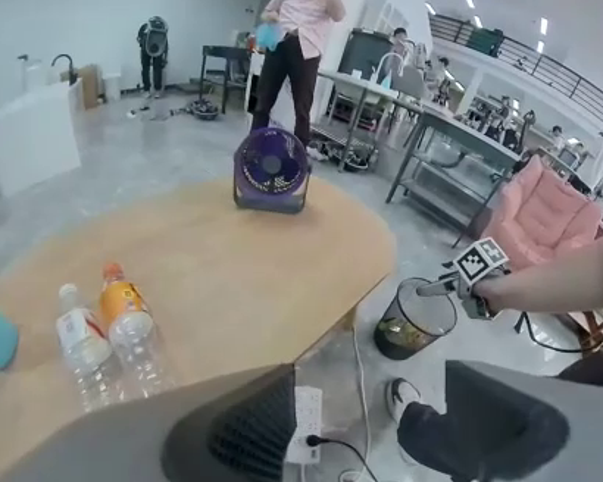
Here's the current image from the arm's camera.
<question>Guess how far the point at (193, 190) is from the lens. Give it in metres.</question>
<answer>0.576 m.</answer>
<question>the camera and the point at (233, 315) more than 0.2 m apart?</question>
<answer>Yes.</answer>
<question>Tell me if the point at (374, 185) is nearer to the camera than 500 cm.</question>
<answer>Yes.</answer>
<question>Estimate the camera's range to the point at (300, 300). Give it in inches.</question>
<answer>14.6 in.</answer>
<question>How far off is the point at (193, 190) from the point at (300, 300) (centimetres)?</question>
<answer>41.2 cm.</answer>
